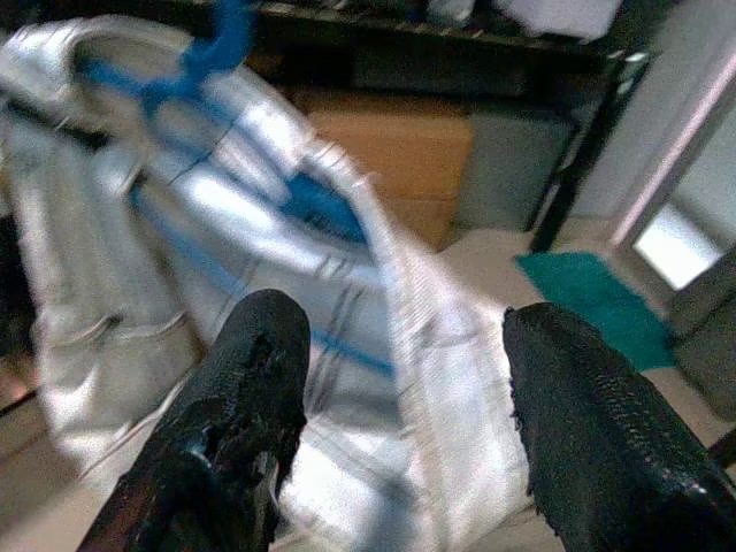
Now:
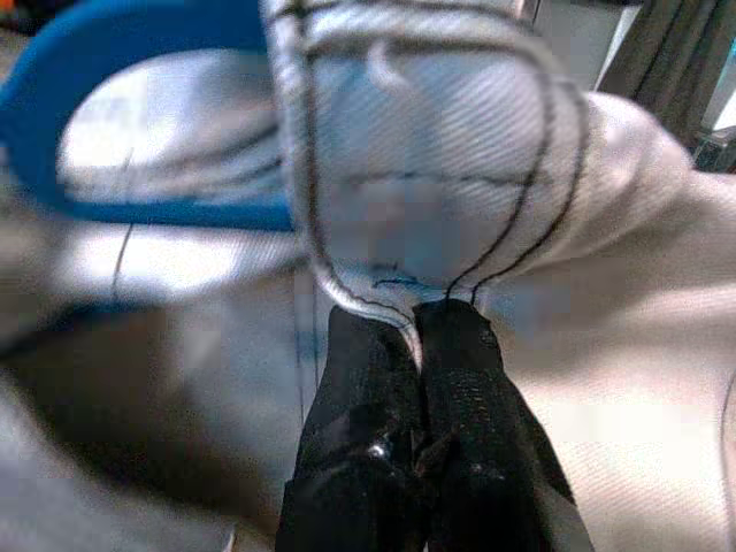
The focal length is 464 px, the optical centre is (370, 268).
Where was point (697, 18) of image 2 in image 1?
out of view
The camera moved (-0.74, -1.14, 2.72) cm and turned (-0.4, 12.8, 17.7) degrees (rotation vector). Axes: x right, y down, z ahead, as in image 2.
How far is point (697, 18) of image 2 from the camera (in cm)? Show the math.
In image 1: out of view, so can't triangulate
Depth by eye ≈ 88.5 cm
